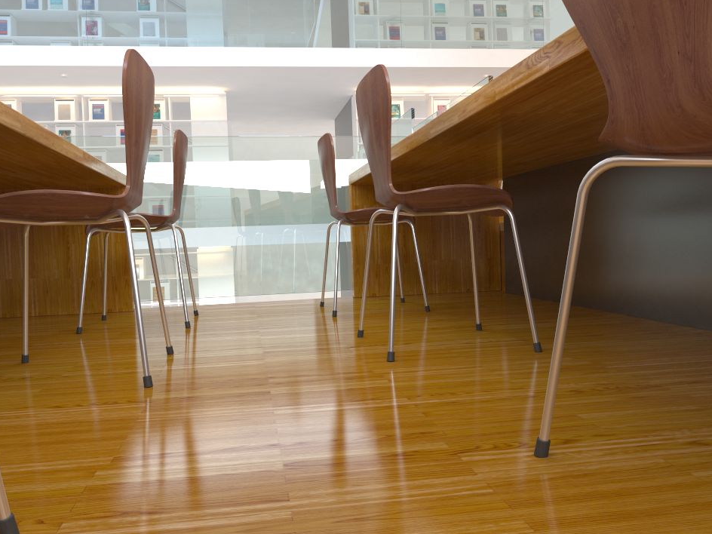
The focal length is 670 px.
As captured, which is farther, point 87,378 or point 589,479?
point 87,378

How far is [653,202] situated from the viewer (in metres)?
2.08

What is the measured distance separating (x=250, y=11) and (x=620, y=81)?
25.5ft

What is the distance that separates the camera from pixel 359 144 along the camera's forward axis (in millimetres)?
3336

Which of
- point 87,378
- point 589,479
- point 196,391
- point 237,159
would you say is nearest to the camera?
point 589,479

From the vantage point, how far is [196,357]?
1682mm

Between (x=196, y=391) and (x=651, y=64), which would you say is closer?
(x=651, y=64)

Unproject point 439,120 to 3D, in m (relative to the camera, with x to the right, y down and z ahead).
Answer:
(0.22, -0.39, 1.78)

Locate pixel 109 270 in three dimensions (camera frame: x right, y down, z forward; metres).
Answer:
(-1.09, 0.02, 2.95)

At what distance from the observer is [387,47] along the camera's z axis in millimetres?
8084

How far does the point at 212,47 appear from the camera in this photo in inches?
301

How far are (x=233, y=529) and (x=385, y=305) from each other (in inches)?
88.1

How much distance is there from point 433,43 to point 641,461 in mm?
7954

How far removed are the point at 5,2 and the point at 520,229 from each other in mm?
6892

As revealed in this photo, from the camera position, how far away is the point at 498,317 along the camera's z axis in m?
2.31

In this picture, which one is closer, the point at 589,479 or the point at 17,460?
the point at 589,479

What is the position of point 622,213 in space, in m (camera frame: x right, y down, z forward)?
(0.89, -0.18, 2.24)

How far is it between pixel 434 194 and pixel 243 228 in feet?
5.85

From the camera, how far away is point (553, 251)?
9.04ft

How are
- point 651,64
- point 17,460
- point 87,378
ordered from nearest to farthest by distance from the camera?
point 651,64, point 17,460, point 87,378

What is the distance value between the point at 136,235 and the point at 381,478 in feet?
8.40

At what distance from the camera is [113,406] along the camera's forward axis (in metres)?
1.19

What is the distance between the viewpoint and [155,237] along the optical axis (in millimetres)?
3109
